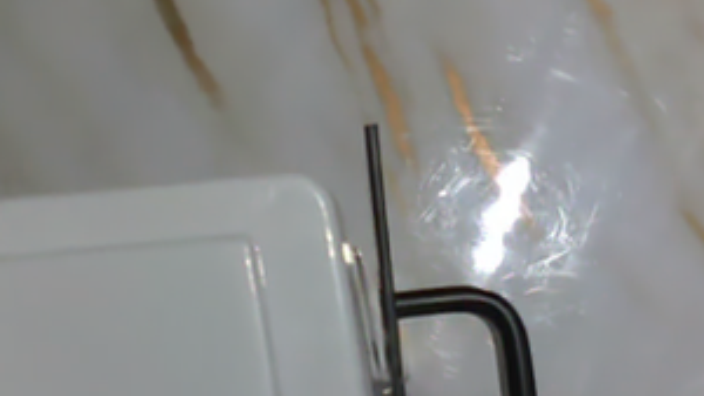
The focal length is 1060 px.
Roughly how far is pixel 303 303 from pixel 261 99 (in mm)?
221

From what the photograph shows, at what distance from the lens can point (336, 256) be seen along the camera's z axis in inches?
7.17

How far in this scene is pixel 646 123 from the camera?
386 mm

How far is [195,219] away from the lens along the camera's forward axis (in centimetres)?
18.2

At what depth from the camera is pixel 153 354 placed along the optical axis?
0.179m

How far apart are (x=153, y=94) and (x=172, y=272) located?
0.733 feet

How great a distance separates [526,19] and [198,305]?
0.807ft

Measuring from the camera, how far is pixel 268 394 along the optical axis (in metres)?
0.177

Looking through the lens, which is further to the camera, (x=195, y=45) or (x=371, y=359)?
(x=195, y=45)

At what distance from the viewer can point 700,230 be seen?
37.9cm

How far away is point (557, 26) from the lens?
0.392 m

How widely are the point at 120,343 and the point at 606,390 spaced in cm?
23.7

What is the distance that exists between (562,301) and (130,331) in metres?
0.229

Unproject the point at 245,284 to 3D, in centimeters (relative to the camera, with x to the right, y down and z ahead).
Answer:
(-1.8, 1.5, 18.0)

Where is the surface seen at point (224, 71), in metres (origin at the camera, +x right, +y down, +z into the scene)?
(-0.047, -0.046, 0.395)

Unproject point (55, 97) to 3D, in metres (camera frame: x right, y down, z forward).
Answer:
(-0.109, -0.037, 0.395)

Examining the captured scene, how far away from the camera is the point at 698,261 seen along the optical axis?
1.239ft

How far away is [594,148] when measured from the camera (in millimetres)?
385

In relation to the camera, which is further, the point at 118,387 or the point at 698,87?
the point at 698,87

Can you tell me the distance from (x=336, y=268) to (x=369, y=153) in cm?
20.3
